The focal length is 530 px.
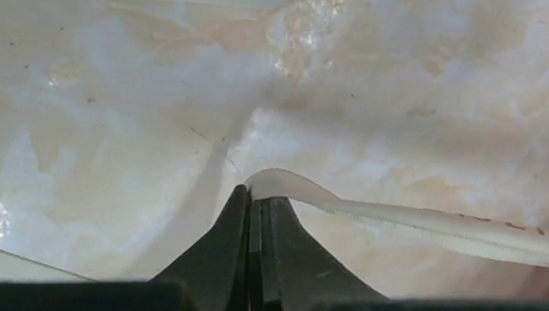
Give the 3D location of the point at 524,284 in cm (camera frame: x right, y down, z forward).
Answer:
(10.6, 5.4, 23.1)

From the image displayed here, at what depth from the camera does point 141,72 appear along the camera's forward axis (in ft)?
0.477

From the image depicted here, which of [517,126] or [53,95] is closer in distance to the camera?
[53,95]

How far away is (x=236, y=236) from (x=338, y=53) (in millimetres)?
73

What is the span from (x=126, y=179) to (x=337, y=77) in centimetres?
7.1

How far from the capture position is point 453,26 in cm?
15.7

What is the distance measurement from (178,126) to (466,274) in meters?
0.137

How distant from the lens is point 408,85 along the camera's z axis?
16.6 centimetres

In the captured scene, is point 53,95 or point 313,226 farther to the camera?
point 313,226

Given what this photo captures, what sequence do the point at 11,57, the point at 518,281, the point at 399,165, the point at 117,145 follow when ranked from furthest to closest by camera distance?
the point at 518,281, the point at 399,165, the point at 117,145, the point at 11,57

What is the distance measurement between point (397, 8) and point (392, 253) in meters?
0.097

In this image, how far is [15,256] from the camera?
0.171 metres

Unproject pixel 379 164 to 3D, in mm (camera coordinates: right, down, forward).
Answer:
(35, 3, 181)

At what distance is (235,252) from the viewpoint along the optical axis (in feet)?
0.314

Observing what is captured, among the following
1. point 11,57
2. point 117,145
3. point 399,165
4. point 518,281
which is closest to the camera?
point 11,57

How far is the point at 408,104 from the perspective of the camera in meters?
0.169

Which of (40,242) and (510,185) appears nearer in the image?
(40,242)

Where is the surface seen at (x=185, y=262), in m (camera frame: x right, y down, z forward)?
(-0.015, 0.018, 0.092)

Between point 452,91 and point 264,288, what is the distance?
11.4cm

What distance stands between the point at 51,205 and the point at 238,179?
2.31 inches

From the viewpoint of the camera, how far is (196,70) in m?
0.148

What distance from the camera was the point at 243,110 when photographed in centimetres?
15.8

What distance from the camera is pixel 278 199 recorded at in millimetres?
130
